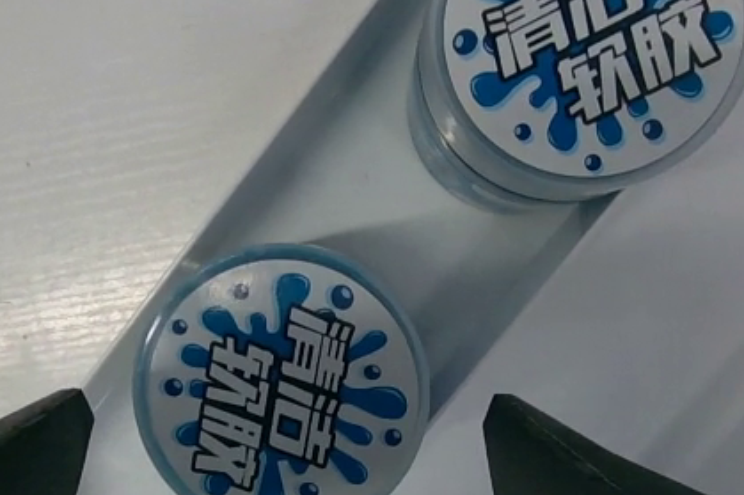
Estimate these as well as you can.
Locate a white tray and estimate the distance from the camera (centimeters).
(721, 362), 21cm
